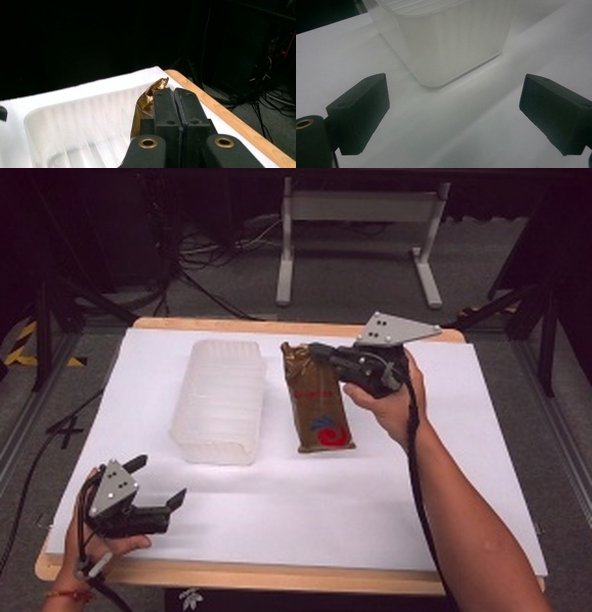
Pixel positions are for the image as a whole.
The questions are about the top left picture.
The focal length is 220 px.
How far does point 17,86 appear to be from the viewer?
1.26 m

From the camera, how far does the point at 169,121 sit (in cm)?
8.1

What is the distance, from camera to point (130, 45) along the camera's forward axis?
58.04 inches

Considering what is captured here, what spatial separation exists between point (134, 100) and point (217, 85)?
1.52 meters

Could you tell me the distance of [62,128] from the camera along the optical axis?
0.35m

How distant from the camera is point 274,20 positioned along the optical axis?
1.01m

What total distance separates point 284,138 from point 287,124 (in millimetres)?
172

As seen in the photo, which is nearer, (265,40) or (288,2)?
(265,40)

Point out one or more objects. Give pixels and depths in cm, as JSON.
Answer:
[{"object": "container", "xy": [80, 126], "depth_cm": 36.1}]

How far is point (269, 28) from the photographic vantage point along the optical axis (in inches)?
54.98

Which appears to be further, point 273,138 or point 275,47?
point 275,47

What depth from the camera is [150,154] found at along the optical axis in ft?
0.21

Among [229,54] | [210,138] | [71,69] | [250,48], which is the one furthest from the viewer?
[229,54]

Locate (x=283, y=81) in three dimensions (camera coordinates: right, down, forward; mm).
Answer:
(1213, -22, 1955)

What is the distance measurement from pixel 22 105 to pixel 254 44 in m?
1.43

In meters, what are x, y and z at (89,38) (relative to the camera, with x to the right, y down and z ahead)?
(-0.340, -0.265, 1.318)

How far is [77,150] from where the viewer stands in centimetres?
37.3

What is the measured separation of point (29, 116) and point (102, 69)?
1.18 meters
